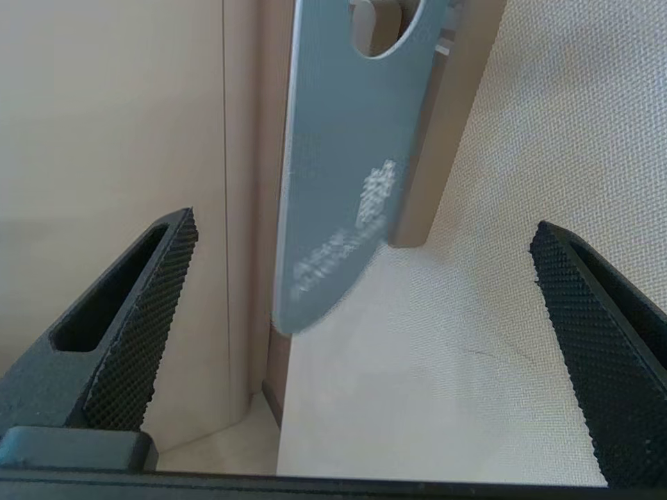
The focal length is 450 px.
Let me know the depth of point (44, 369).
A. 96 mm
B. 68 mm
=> B
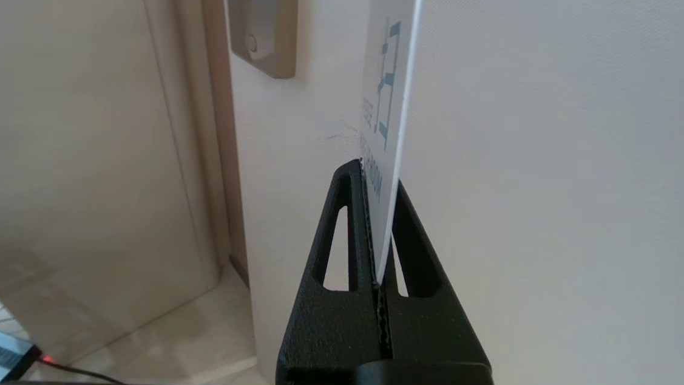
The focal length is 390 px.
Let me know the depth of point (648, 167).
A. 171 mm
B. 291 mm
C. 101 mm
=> A
